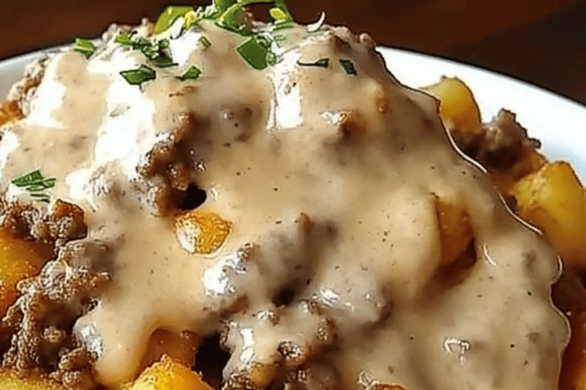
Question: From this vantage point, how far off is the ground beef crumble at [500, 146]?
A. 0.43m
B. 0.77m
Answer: A.

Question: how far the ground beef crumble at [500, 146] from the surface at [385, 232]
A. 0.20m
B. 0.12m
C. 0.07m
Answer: C.

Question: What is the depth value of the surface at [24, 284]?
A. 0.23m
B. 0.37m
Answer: B.

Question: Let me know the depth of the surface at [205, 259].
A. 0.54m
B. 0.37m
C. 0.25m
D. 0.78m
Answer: B.

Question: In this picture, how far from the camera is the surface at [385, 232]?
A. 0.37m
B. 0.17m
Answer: A.

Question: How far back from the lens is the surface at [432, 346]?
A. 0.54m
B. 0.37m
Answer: B.

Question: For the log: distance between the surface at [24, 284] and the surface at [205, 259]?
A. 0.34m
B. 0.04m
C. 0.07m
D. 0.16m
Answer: B.

